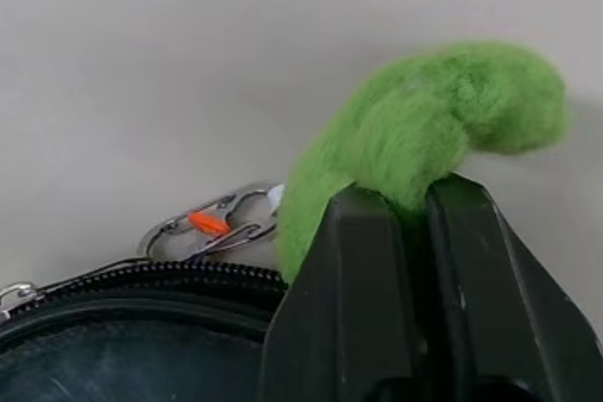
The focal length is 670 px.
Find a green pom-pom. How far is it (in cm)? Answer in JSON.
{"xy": [434, 107], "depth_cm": 8.8}
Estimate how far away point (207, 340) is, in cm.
10.9
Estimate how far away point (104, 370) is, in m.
0.111
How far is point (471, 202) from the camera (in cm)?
7.7
